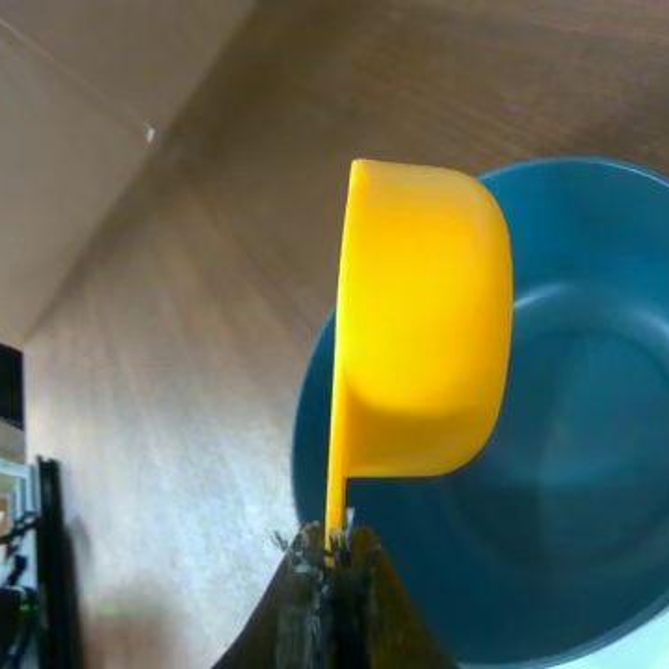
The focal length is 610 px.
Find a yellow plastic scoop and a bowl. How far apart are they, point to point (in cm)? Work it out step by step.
Yellow plastic scoop: pixel (422, 313), depth ≈ 10.7 cm
Bowl: pixel (550, 541), depth ≈ 22.1 cm
Difference across the image ≈ 10.1 cm
Depth difference = 22.1 - 10.7 = 11.4 cm
Distance = sqrt(difference across the image^2 + depth difference^2) = sqrt(10.1^2 + 11.4^2) = 15.2 cm
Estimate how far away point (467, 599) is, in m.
0.21
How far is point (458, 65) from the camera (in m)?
0.45
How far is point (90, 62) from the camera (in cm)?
80.3
